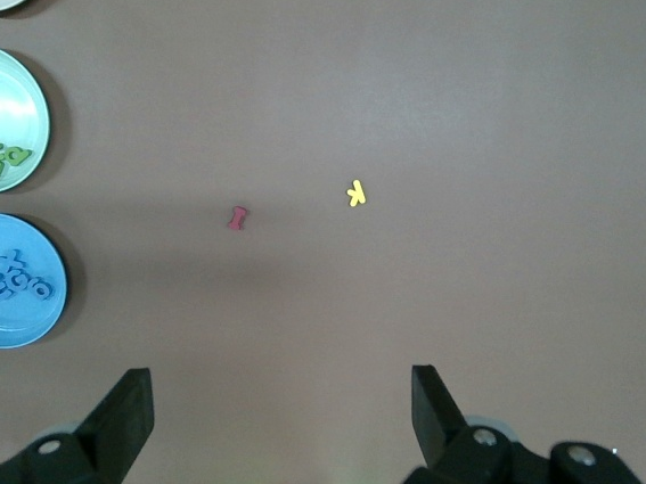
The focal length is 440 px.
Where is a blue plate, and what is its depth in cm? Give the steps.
Location: (5, 270)
Endpoints: (6, 215), (6, 347)
Apparent size = 347 − 215 = 132 px
Actual size ≈ 19.4 cm
Distance = focal length × actual size / apparent size = 440 × 19.4 / 132 = 64.7 cm
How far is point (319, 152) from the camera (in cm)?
60.6
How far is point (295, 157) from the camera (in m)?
0.608
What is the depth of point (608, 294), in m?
0.627
